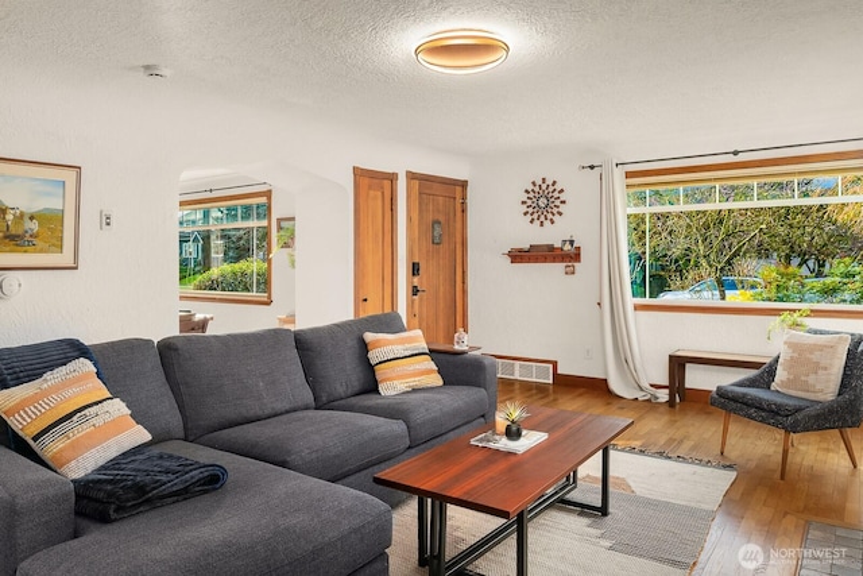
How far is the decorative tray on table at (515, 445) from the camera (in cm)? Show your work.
Endpoints: (470, 440), (547, 438)
Physical size ~ 34.4 cm
Apparent size = sqrt((547 - 470)**2 + (440 - 438)**2) = 77 px
Focal length ~ 620 px
Distance from the camera = focal length * physical size / apparent size = 620 * 34.4 / 77 = 277.0 cm
